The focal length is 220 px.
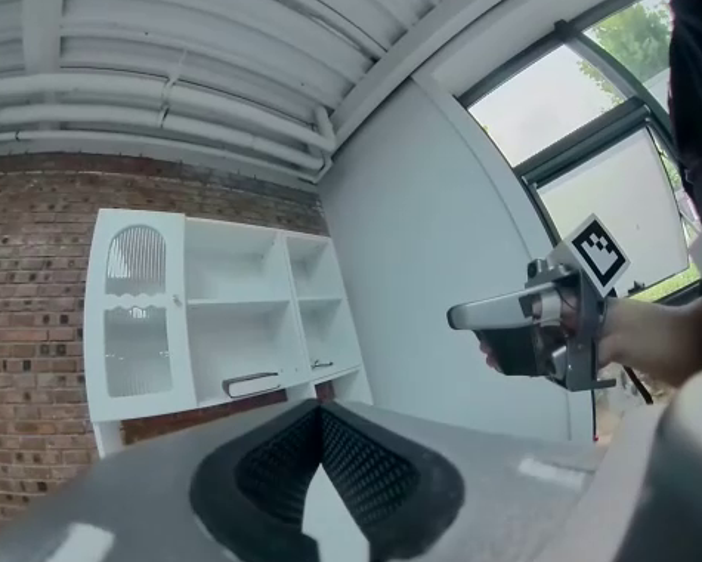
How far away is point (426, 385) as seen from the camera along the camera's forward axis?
104.5 cm

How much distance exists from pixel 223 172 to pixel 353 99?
3.166 feet

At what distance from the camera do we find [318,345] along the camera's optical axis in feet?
3.66

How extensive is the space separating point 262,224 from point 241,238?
0.40 meters

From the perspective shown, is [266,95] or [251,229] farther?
[266,95]

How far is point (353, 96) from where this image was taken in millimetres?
1239

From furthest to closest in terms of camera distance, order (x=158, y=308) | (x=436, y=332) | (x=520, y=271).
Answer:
(x=436, y=332), (x=520, y=271), (x=158, y=308)

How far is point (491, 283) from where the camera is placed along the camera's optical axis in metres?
0.89

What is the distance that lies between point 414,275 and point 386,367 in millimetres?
530

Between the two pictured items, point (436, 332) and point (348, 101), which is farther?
point (348, 101)

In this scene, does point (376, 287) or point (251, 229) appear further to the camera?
point (376, 287)

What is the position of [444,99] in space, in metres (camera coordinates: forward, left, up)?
(0.984, -0.523, 0.955)

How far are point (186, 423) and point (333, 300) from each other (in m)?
0.82

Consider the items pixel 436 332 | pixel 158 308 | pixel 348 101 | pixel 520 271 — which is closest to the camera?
pixel 158 308

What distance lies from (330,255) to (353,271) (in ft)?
1.09

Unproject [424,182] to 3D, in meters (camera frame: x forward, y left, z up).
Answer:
(1.104, -0.391, 0.507)

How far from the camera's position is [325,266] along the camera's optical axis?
114.0cm

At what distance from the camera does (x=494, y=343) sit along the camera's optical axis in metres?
0.21

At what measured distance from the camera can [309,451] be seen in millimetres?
86

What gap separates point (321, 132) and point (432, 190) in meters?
0.81

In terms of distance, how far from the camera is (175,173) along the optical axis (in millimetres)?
952

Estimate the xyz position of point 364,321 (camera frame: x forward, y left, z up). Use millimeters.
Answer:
(1336, -83, -245)

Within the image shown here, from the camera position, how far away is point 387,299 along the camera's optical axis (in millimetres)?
1233
